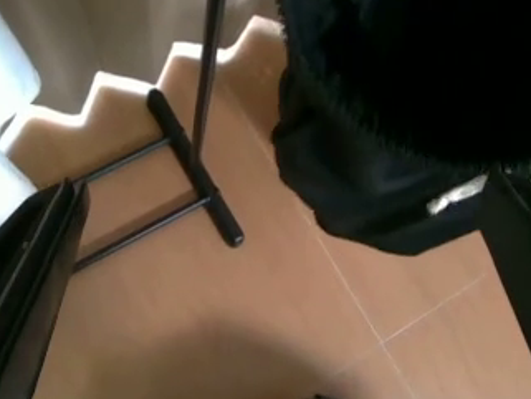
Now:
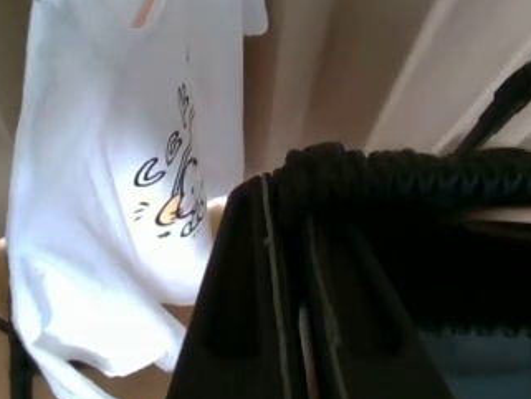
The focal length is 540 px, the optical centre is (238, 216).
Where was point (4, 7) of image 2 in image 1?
out of view
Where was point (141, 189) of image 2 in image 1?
out of view
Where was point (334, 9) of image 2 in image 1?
out of view
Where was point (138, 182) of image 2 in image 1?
out of view
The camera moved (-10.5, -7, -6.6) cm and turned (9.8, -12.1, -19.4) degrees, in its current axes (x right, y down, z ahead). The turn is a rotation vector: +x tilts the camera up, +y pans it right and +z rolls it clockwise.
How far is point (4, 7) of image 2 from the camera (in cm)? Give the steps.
In image 1: out of view, so can't triangulate
Estimated depth ≈ 64.9 cm
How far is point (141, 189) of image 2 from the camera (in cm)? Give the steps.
In image 1: out of view, so can't triangulate
Estimated depth ≈ 49.5 cm
